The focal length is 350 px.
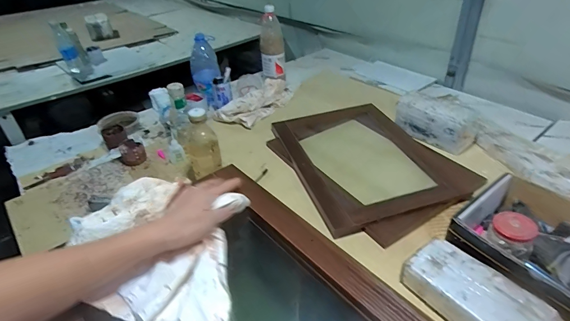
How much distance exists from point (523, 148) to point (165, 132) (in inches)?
41.06

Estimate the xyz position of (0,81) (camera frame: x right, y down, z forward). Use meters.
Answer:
(-1.316, -0.368, 1.613)

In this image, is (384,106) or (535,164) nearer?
(535,164)

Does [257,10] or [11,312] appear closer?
[11,312]

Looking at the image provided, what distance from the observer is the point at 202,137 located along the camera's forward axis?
0.802 meters

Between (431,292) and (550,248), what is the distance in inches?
10.03

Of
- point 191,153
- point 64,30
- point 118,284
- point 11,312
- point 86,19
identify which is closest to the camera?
point 11,312

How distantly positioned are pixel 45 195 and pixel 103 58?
0.989m

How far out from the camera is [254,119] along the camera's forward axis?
112.6 cm

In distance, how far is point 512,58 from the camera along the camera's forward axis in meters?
1.137

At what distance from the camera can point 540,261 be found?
632 millimetres

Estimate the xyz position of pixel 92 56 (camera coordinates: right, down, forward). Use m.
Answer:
(-0.894, -0.483, 1.615)

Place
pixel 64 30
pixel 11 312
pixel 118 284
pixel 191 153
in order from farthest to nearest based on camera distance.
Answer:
pixel 64 30 → pixel 191 153 → pixel 118 284 → pixel 11 312

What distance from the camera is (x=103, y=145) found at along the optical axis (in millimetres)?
1061

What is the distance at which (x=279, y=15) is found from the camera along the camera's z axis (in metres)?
1.770

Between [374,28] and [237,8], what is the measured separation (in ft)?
2.680

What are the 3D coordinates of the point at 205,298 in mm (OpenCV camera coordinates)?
(-97, 167, 423)

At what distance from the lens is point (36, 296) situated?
1.233 feet

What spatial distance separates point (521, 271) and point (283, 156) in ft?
2.037

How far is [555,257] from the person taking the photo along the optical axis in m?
0.620

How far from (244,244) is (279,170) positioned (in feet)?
1.156

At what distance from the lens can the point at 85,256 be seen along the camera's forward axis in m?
0.395

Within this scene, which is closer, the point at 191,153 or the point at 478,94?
the point at 191,153
